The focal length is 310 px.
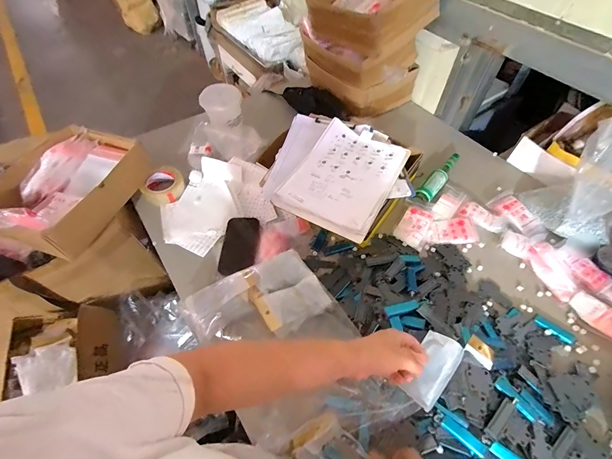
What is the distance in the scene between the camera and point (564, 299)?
2.226 ft

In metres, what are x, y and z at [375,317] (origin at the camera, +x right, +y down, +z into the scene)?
(0.137, 0.174, 0.604)

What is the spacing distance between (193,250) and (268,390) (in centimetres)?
45.1

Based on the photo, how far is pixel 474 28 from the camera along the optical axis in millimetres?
867

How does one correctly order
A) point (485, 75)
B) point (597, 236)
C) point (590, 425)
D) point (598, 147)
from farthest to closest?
point (485, 75) → point (597, 236) → point (598, 147) → point (590, 425)

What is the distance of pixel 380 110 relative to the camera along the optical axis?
1062 mm

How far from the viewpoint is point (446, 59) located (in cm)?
99.5

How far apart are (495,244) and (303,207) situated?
1.619 ft

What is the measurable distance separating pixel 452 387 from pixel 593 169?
1.815 feet

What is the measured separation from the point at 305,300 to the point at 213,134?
514 mm

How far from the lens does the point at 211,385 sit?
36.1 centimetres

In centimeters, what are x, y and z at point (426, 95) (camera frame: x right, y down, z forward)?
(43.9, -48.9, 111.5)

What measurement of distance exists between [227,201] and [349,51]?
0.58m

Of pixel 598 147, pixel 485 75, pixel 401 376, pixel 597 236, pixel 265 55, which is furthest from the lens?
pixel 265 55

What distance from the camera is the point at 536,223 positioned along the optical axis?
79.6 centimetres

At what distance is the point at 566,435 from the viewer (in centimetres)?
53.2

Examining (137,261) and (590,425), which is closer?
(590,425)

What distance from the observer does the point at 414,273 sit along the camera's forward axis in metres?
0.68

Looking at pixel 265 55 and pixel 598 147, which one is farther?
pixel 265 55

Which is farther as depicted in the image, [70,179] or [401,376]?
[70,179]

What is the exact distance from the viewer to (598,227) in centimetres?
73.7

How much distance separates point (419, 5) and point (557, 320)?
86.6 centimetres

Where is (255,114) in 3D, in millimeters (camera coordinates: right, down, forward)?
(-210, -479, 1278)
